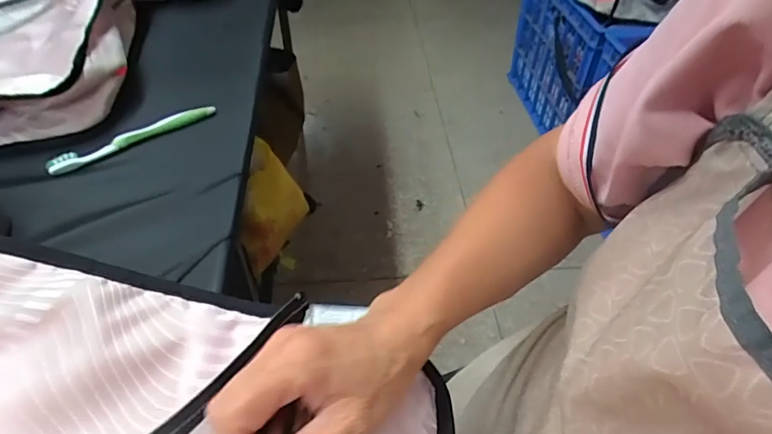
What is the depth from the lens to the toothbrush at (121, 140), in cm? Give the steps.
Edge pixels: (46, 169), (215, 110)
Physical span across the line of sight ≈ 20.6 cm
Span in pixels = √((215 - 46)² + (169 - 110)²) = 179 px
Focal length ≈ 490 px
Depth = focal length · physical span / span in pixels = 490 · 20.6 / 179 = 56.4 cm
